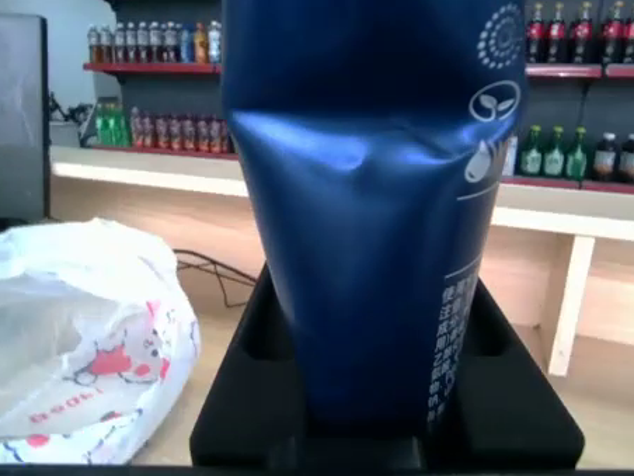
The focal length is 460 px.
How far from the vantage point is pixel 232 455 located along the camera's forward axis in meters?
0.065

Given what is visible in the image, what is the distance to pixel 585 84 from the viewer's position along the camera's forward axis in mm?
1713

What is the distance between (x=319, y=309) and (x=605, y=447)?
43.1 centimetres

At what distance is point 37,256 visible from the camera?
0.466 metres

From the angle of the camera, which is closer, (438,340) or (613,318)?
(438,340)

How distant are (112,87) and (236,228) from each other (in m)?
2.035

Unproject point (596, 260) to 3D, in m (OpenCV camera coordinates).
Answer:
(0.304, 0.024, 0.489)

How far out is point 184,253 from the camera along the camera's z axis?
73.3 centimetres

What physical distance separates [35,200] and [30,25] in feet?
0.764

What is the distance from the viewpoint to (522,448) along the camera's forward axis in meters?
0.064

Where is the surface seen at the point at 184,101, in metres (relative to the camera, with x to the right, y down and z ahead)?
(-0.613, -0.632, 2.135)

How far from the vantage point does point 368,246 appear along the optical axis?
0.186 ft

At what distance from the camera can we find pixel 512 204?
0.475 meters

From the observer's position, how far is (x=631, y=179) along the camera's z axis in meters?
1.570

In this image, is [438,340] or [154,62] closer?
[438,340]

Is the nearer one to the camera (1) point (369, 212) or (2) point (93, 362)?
(1) point (369, 212)

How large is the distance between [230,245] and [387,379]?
0.643 metres
